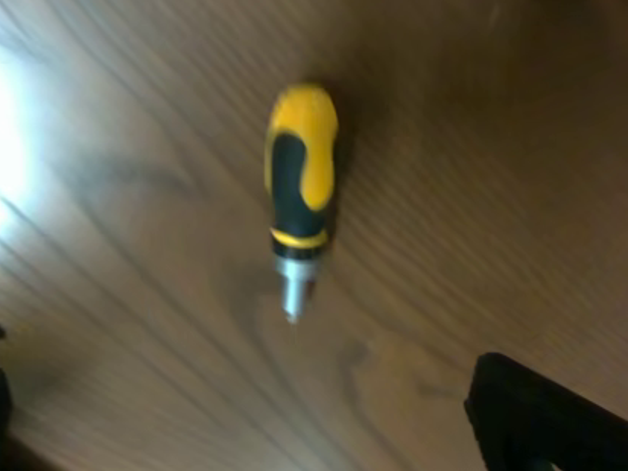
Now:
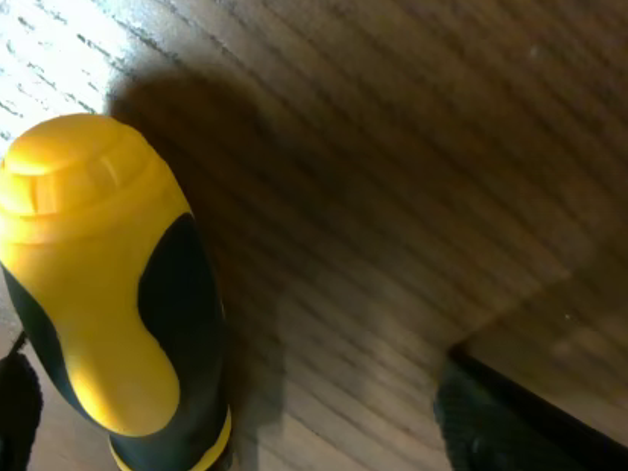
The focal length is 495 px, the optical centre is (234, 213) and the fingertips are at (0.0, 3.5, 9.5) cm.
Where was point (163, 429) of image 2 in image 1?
[316, 207]
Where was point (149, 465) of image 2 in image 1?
[302, 231]
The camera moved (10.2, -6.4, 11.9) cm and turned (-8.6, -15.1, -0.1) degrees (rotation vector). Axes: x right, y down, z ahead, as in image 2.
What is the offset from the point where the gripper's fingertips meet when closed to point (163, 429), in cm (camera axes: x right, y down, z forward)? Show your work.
Same point in image 1: (316, 207)
Lens distortion: small
With the camera's turn undone = (316, 207) rotated by (8.6, 15.1, 0.1) degrees = (462, 128)
Disparity in y = 128 - 429 = -301 px
Pixels from centre = 128 - 213 = -85 px
Depth = (focal length · move down - pixels from centre · move ahead) / disparity = (495 · (-6.4) - (-85) · 11.9) / (-301) = (-3168 - (-1011.5)) / (-301) = -2156.5 / (-301) = 7.2 cm
Right of the camera = (x - centre x) · depth / focal length = (163 - 234) · 7.2 / 495 = -1.0 cm
Down from the camera = (y - centre y) · depth / focal length = (429 - 213) · 7.2 / 495 = 3.1 cm
Offset = (right, down, depth) - fingertips = (-1.0, 3.1, 7.2) - (0.0, 3.5, 9.5) = (-1.0, -0.4, -2.3) cm
Between the fingers? maybe
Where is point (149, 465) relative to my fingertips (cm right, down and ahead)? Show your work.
Same point in image 1: (302, 231)
Lens distortion: small
With the camera's turn undone = (302, 231) rotated by (8.6, 15.1, 0.1) degrees = (444, 155)
Disparity in y = 155 - 465 = -310 px
Pixels from centre = 155 - 213 = -58 px
Depth = (focal length · move down - pixels from centre · move ahead) / disparity = (495 · (-6.4) - (-58) · 11.9) / (-310) = (-3168 - (-690.2)) / (-310) = -2477.8 / (-310) = 8.0 cm
Right of the camera = (x - centre x) · depth / focal length = (149 - 234) · 8.0 / 495 = -1.4 cm
Down from the camera = (y - centre y) · depth / focal length = (465 - 213) · 8.0 / 495 = 4.1 cm
Offset = (right, down, depth) - fingertips = (-1.4, 4.1, 8.0) - (0.0, 3.5, 9.5) = (-1.4, 0.6, -1.5) cm
Between the fingers? yes
